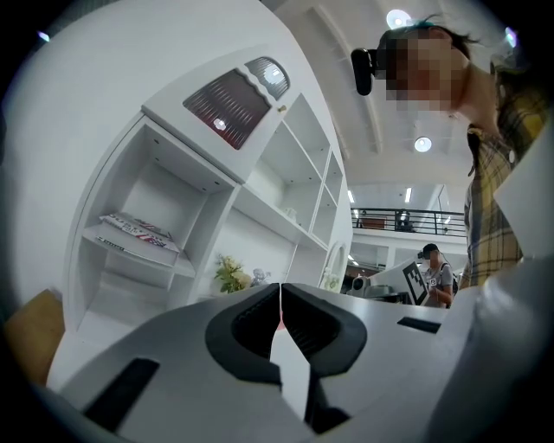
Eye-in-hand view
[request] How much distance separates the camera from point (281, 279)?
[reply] Looks like 827 millimetres.
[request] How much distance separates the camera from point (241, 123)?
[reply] Looks like 296 millimetres.
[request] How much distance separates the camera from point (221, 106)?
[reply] Looks like 250 millimetres.
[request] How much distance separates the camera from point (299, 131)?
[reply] Looks like 689 millimetres.
